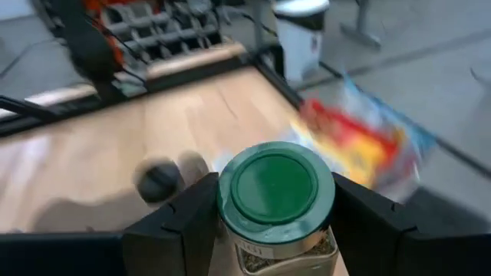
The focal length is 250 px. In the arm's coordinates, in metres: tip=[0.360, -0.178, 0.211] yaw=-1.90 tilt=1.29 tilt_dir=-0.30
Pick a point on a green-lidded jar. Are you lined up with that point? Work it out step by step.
Green-lidded jar: at (277, 200)
Where the gripper would land if lowered straight down: (270, 182)
Offset right in the picture ~ 0.002 m
Offset up in the picture ~ -0.017 m
Picture right, in the arm's axes = (cos(yaw), sin(yaw)) = (cos(-1.90), sin(-1.90)) = (-0.323, -0.946)
Picture up, in the arm's axes = (-sin(yaw), cos(yaw)) = (0.946, -0.323)
Move = offset right * picture right + offset up * picture up = 0.002 * (-0.323, -0.946) + (-0.017) * (0.946, -0.323) = (-0.017, 0.004) m
New position = tip + move = (0.360, -0.178) + (-0.017, 0.004) = (0.343, -0.174) m
Length of the move = sqrt((-0.017)**2 + 0.004**2) = 0.017 m
Lined up (within 0.02 m)? 0.017 < 0.02, so yes
